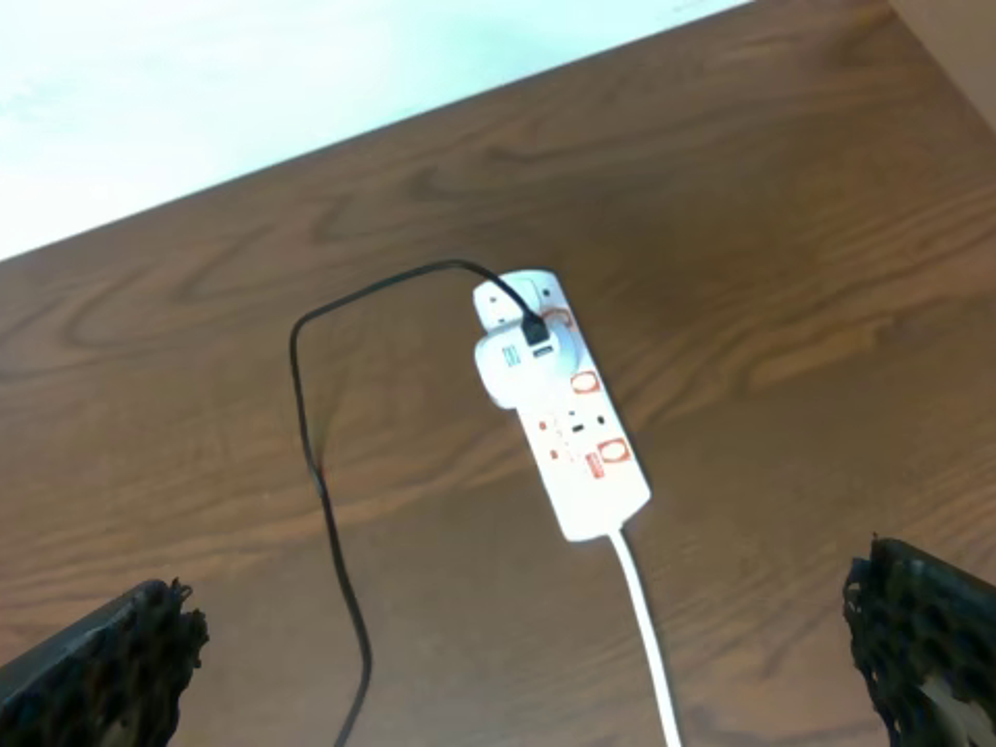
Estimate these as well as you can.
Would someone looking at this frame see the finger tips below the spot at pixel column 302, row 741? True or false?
False.

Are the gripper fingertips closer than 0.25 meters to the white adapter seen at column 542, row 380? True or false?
False.

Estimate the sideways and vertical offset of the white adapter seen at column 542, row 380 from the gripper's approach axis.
0.028 meters to the right and 0.125 meters down.

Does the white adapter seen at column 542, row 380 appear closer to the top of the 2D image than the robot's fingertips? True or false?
True.

